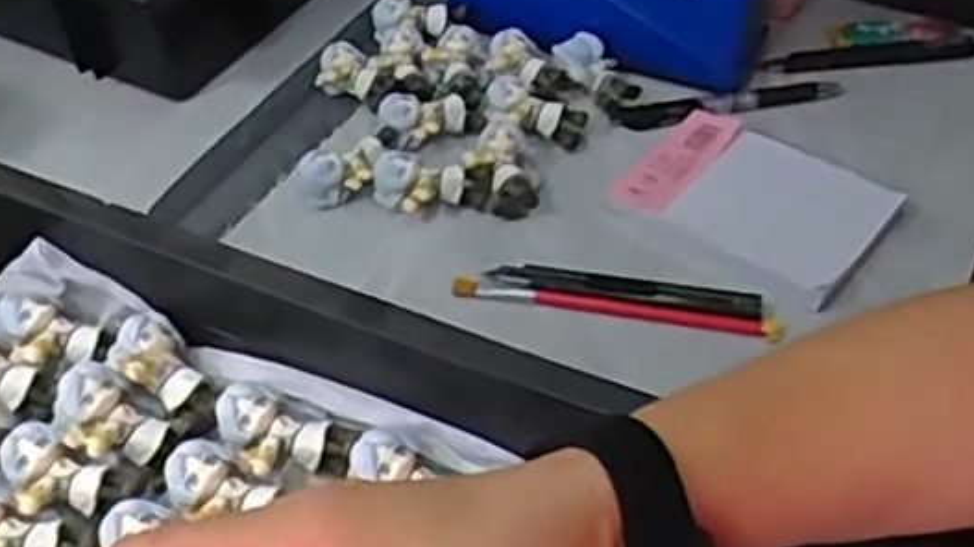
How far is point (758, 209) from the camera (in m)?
0.601
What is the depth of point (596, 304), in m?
0.576
